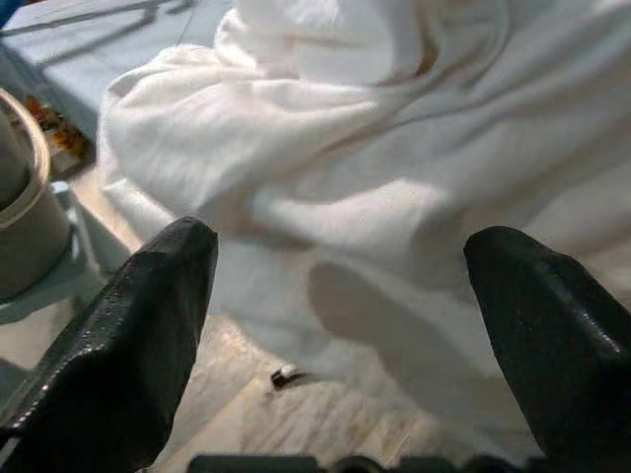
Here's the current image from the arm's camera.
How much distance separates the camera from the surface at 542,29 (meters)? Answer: about 0.102 m
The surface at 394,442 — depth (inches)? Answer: about 29.4 in
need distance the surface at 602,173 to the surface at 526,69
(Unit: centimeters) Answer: about 3.4 cm
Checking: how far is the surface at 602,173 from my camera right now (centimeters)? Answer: about 10.3 cm
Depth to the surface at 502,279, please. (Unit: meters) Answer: about 0.087 m
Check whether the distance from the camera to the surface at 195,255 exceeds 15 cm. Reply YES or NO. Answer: NO
